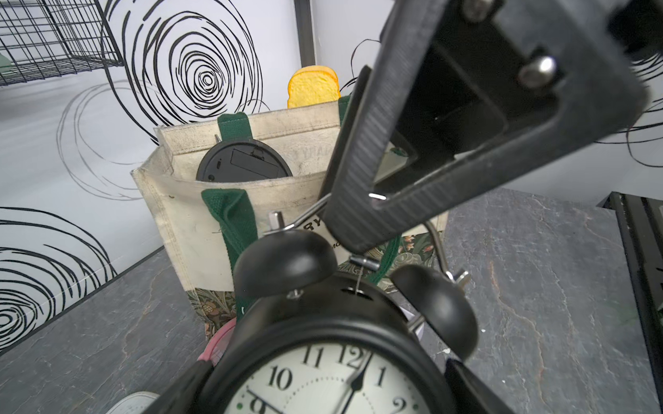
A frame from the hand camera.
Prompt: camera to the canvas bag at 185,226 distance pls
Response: Its depth is about 25.7 cm.

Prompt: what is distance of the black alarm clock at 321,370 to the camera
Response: Depth: 7.2 cm.

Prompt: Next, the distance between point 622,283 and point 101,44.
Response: Close to 83.9 cm.

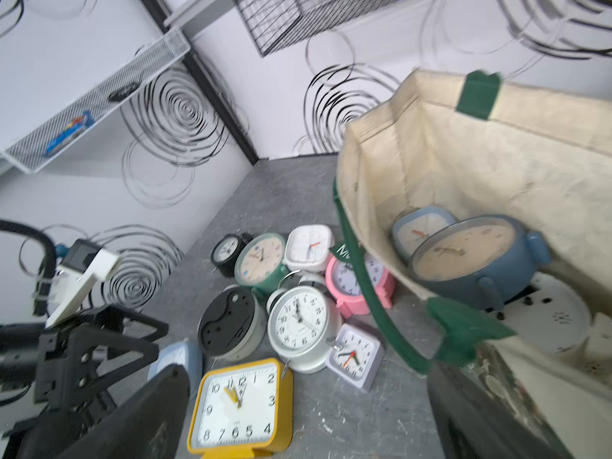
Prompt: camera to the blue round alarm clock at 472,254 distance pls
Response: Its depth is about 28.4 cm.

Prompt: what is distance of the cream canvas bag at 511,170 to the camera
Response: Depth: 25.4 cm.

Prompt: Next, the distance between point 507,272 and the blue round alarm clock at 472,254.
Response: Close to 4.2 cm.

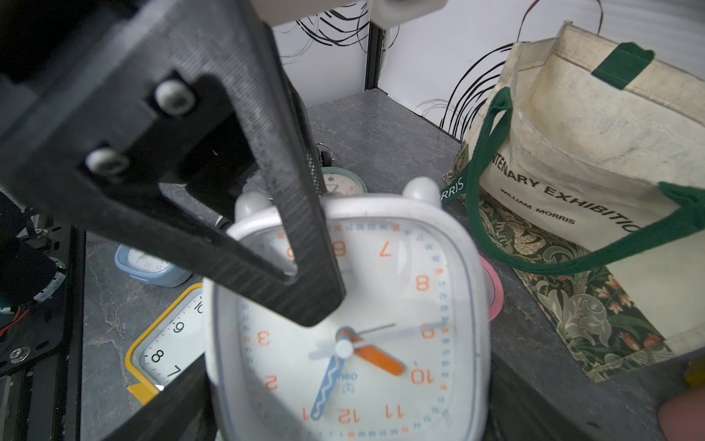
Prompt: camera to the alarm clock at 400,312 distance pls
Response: Its depth is about 7.7 cm.

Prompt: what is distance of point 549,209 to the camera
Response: Depth: 27.4 cm.

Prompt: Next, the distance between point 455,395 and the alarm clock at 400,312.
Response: Close to 2.9 cm.

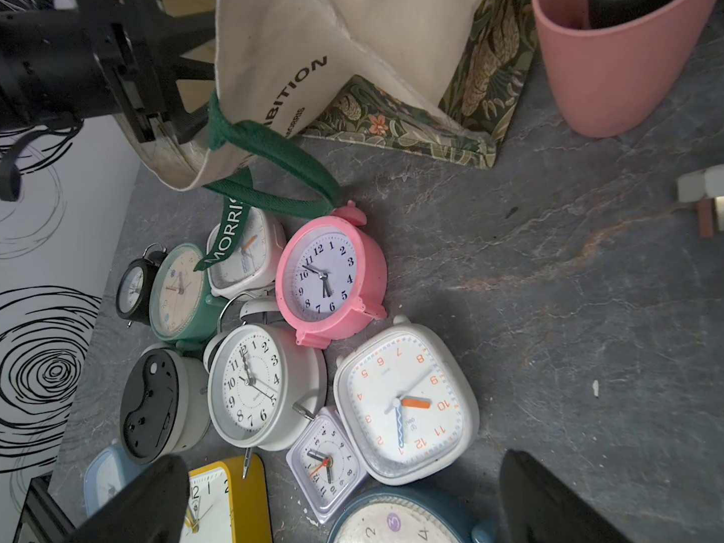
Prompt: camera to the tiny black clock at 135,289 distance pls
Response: Its depth is about 46.8 cm.

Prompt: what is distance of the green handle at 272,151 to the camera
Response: Depth: 22.1 cm.

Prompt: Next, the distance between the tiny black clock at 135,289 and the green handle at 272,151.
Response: Close to 37.8 cm.

